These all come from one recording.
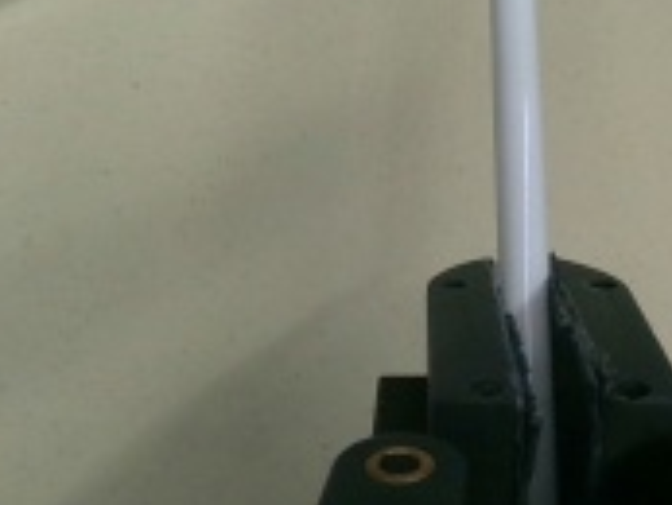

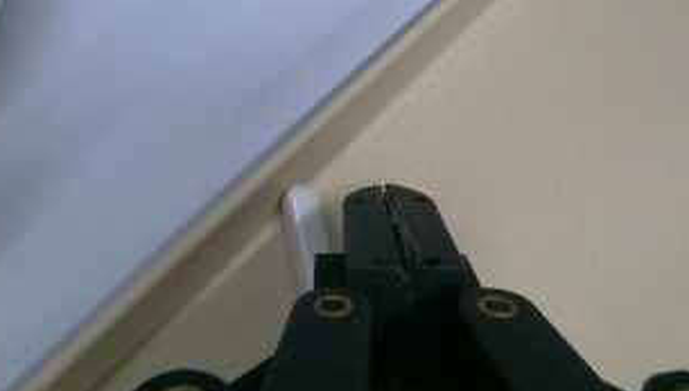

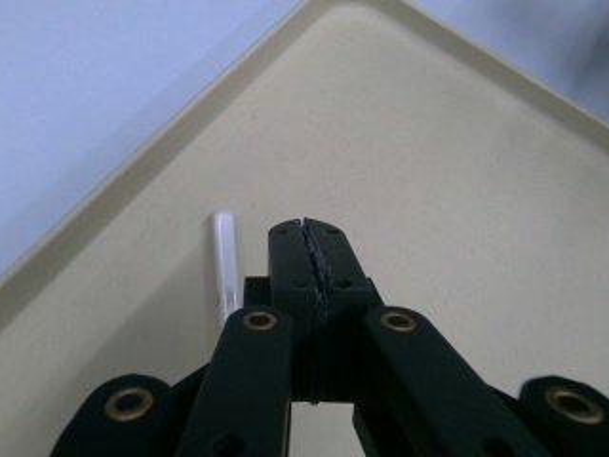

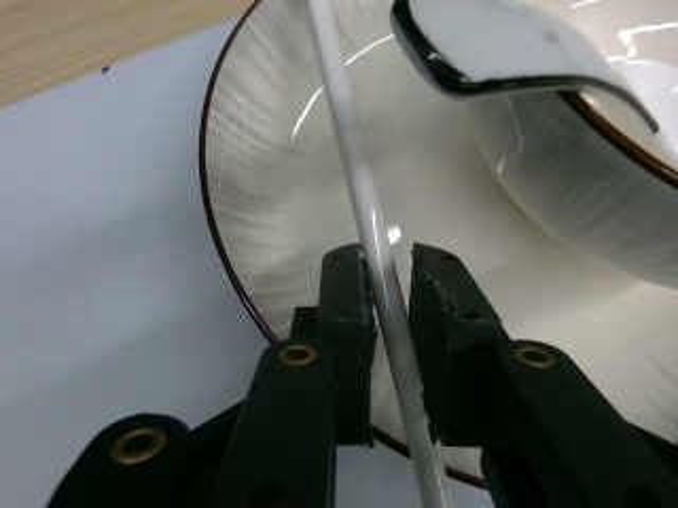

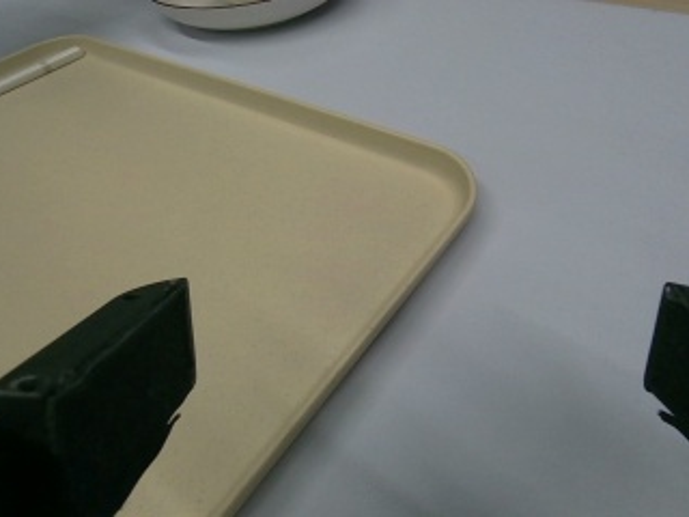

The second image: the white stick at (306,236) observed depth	11 cm
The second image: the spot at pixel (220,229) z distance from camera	11 cm
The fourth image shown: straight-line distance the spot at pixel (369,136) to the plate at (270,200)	4 cm
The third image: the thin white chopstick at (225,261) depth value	15 cm
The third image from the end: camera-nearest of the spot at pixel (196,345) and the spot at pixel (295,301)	The spot at pixel (295,301)
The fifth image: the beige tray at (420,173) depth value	23 cm
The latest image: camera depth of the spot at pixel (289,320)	19 cm
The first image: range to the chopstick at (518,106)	10 cm
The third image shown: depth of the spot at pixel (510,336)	17 cm
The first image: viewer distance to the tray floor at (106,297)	15 cm
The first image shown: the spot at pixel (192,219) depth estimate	15 cm
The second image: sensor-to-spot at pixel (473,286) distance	8 cm
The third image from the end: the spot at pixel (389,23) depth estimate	23 cm
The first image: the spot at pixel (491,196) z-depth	16 cm
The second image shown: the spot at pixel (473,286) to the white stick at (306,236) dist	5 cm
